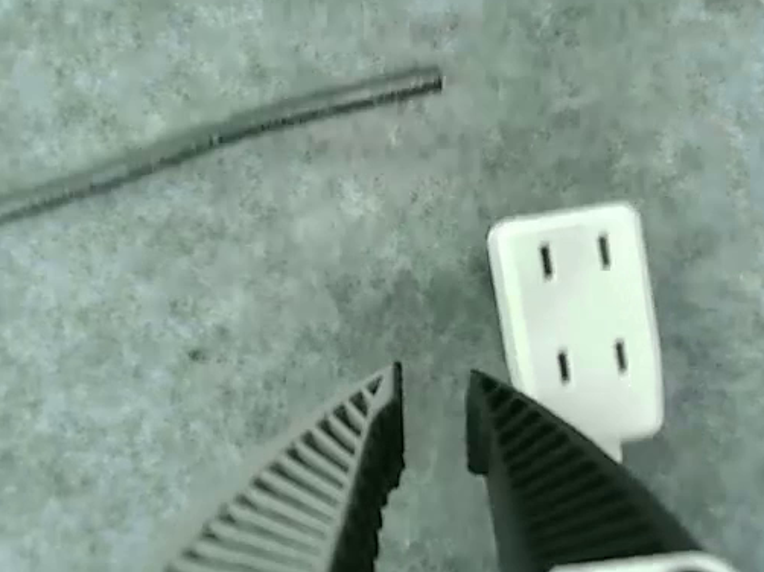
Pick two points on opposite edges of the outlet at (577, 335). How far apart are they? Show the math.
Physical size: about 3.1 cm
Opposite edges: (504, 346), (654, 324)
Size in pixels = sqrt((654 - 504)^2 + (346 - 324)^2) = 152 px
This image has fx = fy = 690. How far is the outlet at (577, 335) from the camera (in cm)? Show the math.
Distance = focal length * physical size / size in pixels = 690 * 3.1 / 152 = 14.1 cm
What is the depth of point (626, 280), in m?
0.140
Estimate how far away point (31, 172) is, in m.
0.152
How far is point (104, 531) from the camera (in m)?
0.145
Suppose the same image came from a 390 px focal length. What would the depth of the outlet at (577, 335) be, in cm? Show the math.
Distance = focal length * physical size / size in pixels = 390 * 3.1 / 152 = 8.0 cm
